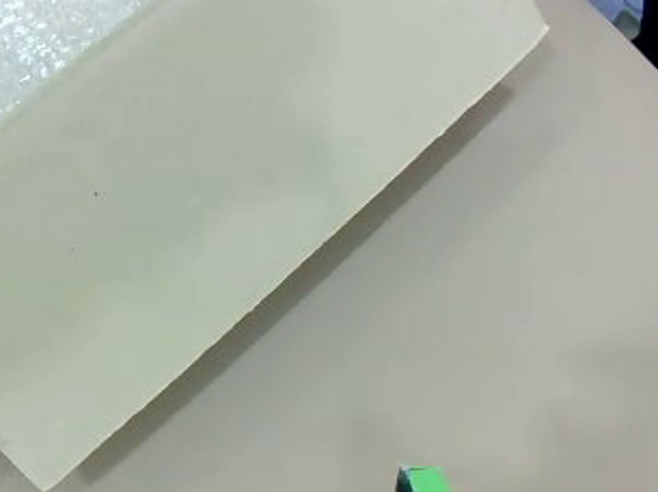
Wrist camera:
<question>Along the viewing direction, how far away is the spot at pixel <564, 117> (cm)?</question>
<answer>Roughly 42.1 cm from the viewpoint.</answer>
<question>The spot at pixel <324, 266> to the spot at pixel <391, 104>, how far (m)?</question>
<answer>Best guess: 0.085 m.</answer>
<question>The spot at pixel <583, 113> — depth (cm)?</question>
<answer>About 42.3 cm from the camera.</answer>
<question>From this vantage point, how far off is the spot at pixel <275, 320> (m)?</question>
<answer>The camera is 0.369 m from the spot at pixel <275, 320>.</answer>
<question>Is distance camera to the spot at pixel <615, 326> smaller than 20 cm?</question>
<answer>No</answer>
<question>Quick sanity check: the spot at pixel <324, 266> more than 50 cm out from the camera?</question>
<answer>No</answer>
